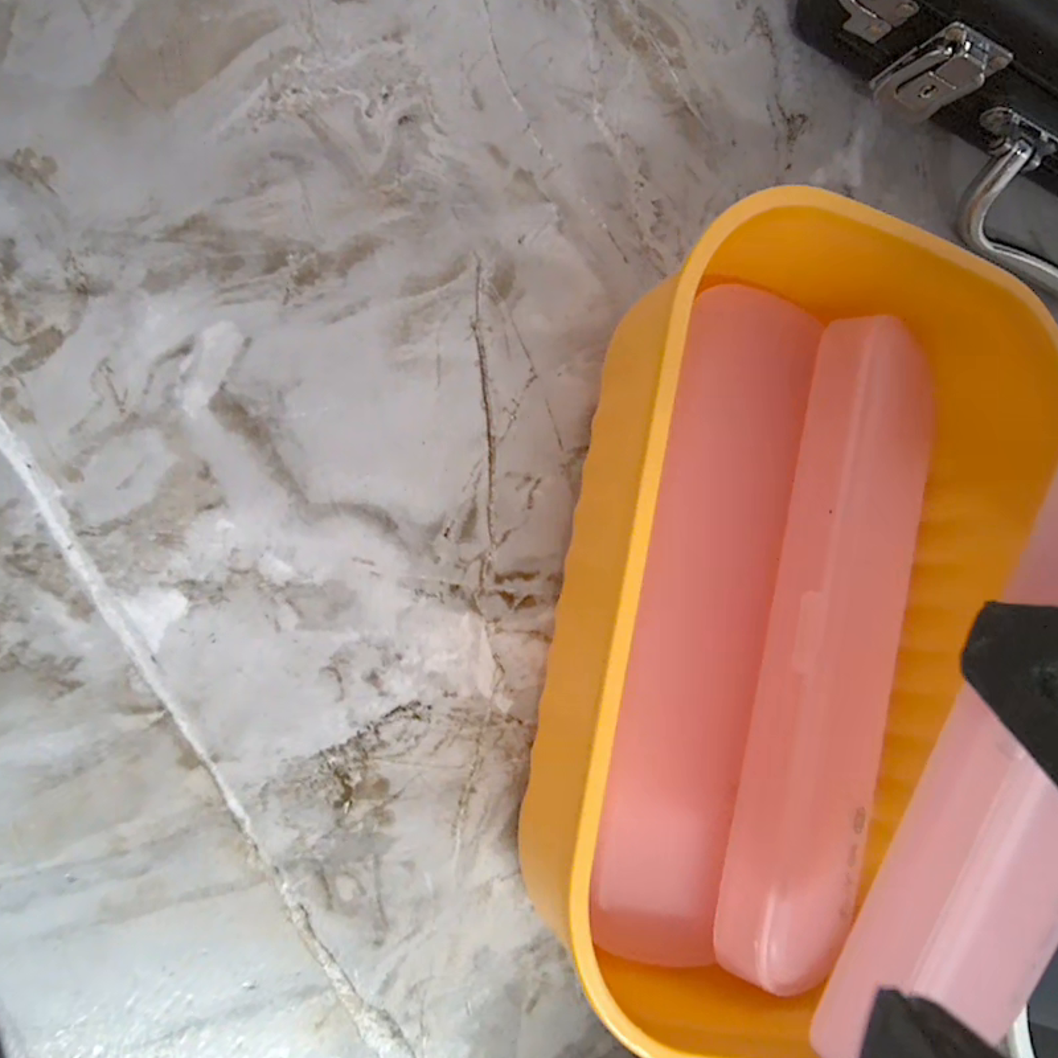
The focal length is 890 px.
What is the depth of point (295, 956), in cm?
27.9
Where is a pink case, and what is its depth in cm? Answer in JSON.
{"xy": [813, 726], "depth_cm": 28.8}
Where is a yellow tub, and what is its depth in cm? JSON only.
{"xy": [806, 246], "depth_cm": 28.5}
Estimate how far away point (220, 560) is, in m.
0.273
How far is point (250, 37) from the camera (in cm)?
27.8
